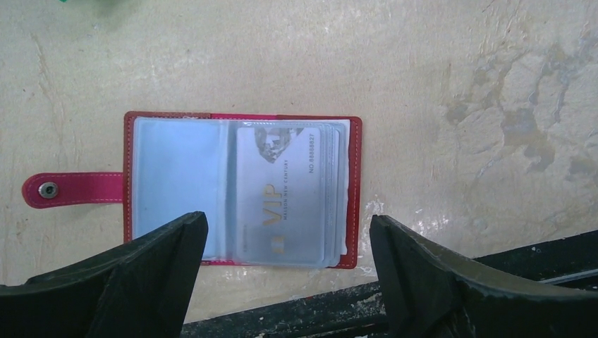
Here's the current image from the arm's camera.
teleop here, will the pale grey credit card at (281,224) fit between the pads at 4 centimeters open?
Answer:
no
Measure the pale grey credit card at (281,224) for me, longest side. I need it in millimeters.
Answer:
89 millimeters
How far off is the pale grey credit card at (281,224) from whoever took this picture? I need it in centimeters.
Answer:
19.6 centimeters
